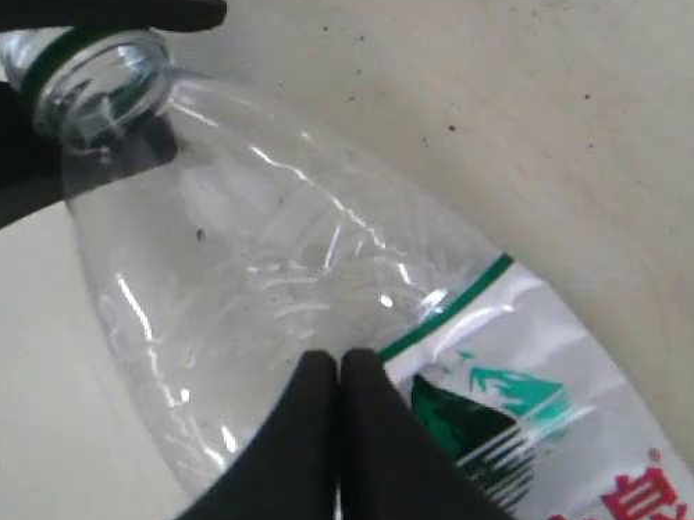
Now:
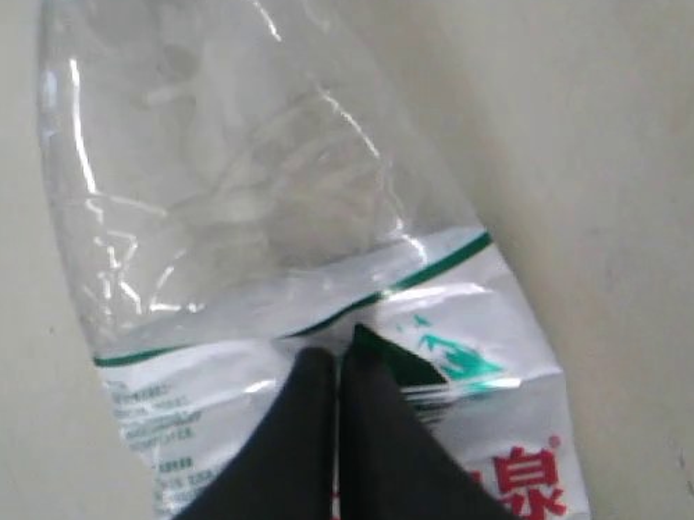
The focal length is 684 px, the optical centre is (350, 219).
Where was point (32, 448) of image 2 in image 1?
out of view
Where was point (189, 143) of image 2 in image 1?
out of view
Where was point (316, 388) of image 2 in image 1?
on the gripper
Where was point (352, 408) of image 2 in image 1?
on the gripper
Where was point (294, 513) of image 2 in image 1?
on the gripper
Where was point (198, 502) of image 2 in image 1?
on the gripper
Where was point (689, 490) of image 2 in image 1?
out of view
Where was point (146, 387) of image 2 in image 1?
out of view
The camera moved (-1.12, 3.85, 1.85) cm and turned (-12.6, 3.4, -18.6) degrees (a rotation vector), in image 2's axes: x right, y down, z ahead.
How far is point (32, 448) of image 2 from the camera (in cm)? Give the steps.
Match in image 1: out of view, so can't triangulate
Estimated depth: about 19.4 cm
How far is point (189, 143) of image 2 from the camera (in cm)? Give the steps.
Match in image 1: out of view, so can't triangulate
Estimated depth: about 14.7 cm
